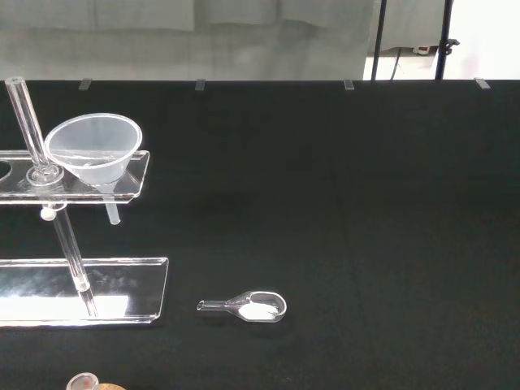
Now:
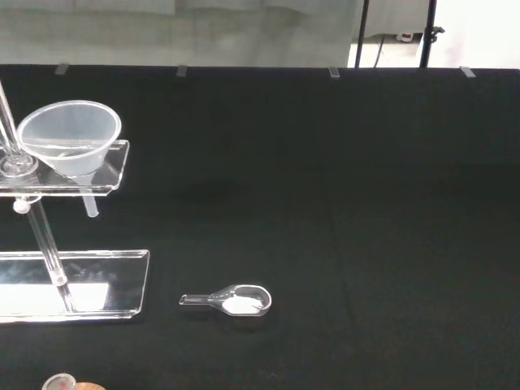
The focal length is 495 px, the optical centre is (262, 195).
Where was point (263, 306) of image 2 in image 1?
[278, 312]
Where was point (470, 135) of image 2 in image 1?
[485, 145]
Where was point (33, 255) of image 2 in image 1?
[58, 262]
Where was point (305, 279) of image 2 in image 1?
[319, 286]
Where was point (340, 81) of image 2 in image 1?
[354, 94]
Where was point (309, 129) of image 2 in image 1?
[324, 140]
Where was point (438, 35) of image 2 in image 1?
[453, 47]
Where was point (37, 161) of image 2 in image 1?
[63, 170]
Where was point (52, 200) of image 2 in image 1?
[76, 208]
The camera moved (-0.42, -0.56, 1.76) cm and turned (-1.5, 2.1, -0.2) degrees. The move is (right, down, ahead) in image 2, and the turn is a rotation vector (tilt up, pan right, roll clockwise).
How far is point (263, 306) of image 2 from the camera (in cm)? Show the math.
Match in image 1: (278, 312)
Lens distortion: small
Without the rotation = (278, 312) rotated by (1.5, -2.1, 0.2) degrees = (259, 298)
Disparity in y = 298 - 306 = -8 px, too small to triangulate
Depth by eye ~ 57.8 cm
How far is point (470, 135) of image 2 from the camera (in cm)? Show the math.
Match in image 1: (485, 145)
Lens distortion: small
Without the rotation = (485, 145) rotated by (1.5, -2.1, 0.2) degrees = (464, 133)
Disparity in x = 464 - 470 = -6 px, too small to triangulate
Depth by eye ~ 87.4 cm
